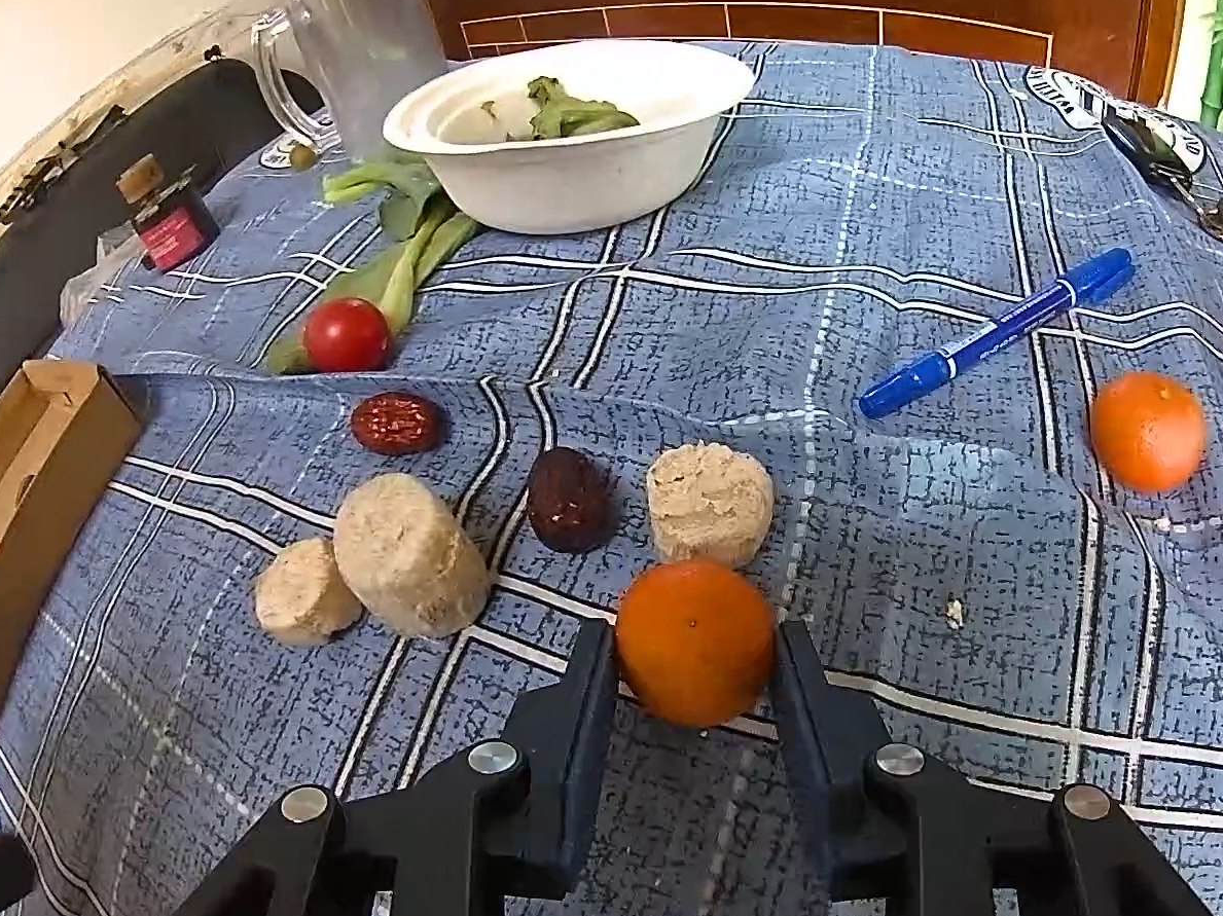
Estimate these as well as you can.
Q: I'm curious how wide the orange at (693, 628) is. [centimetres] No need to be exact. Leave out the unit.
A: 3
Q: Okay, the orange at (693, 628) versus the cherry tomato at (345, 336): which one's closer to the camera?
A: orange
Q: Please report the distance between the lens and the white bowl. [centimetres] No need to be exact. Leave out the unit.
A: 20
